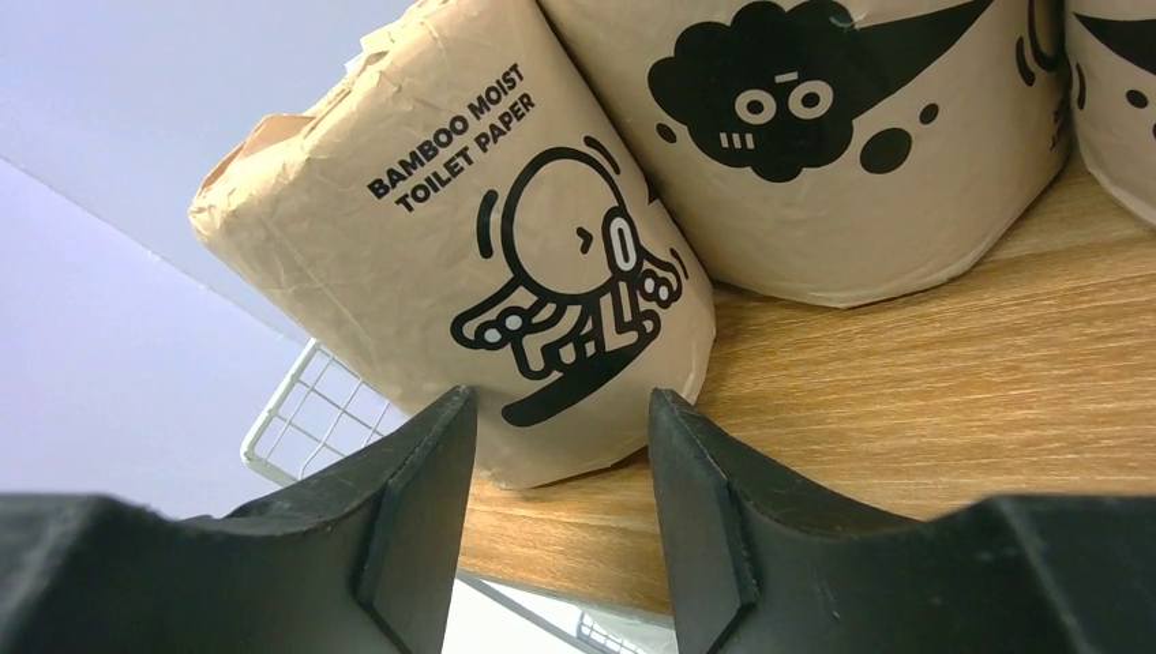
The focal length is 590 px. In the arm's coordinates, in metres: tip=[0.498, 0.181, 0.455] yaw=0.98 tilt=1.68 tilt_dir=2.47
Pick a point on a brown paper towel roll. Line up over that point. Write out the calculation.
Brown paper towel roll: at (439, 217)
Spot straight below the gripper: (561, 398)
Gap right in the picture: about 0.006 m, ignoring height (the point only appears left of the landing spot because of the viewpoint)
Gap up in the picture: about 0.010 m
Picture right, in the arm's axes = (cos(yaw), sin(yaw)) = (cos(0.98), sin(0.98)) = (0.557, 0.830)
Picture up, in the arm's axes = (-sin(yaw), cos(yaw)) = (-0.830, 0.557)
Move = gap right * picture right + gap up * picture up = 0.006 * (0.557, 0.830) + 0.010 * (-0.830, 0.557) = (-0.005, 0.011) m
New position = tip + move = (0.498, 0.181) + (-0.005, 0.011) = (0.493, 0.192) m
Length of the move = sqrt((-0.005)^2 + 0.011^2) = 0.012 m
Lined up to begin with (within 0.02 m)? 0.012 < 0.02, so yes
